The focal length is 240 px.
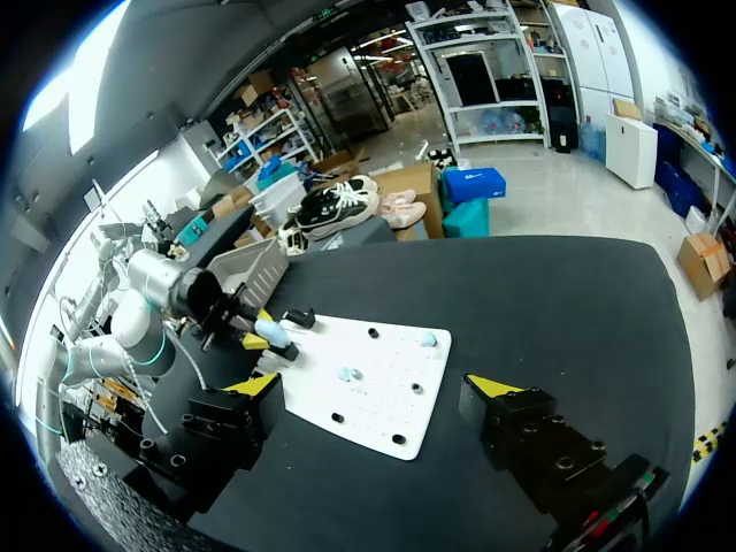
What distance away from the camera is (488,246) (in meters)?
0.355

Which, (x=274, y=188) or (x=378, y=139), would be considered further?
(x=378, y=139)

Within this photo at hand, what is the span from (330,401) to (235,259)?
55.4 cm

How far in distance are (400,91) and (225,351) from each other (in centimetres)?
598.1

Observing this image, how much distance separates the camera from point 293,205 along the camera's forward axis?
1.789 metres

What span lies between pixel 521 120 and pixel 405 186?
89.50 inches

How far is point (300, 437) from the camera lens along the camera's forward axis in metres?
0.265

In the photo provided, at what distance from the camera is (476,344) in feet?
0.864

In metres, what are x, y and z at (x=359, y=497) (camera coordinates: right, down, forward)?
(-0.015, 0.227, 0.191)

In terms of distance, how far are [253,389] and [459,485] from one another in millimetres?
219

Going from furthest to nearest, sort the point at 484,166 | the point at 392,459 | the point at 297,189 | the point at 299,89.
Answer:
the point at 299,89 → the point at 484,166 → the point at 297,189 → the point at 392,459

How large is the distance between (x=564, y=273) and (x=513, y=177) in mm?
2072

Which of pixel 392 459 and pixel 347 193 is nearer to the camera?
pixel 392 459

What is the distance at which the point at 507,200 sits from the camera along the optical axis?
63.04 inches

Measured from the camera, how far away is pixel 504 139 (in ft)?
7.746

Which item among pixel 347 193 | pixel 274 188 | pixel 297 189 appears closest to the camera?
pixel 347 193

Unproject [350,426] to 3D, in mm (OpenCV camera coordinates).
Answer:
(-26, 159, 248)

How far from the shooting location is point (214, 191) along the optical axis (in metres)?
3.189

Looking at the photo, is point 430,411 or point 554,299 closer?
point 430,411

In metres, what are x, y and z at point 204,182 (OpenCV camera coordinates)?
(-3.631, -2.292, 3.919)

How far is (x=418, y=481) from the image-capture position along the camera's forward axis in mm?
186

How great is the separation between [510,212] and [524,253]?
4.949ft

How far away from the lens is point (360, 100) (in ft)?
12.863
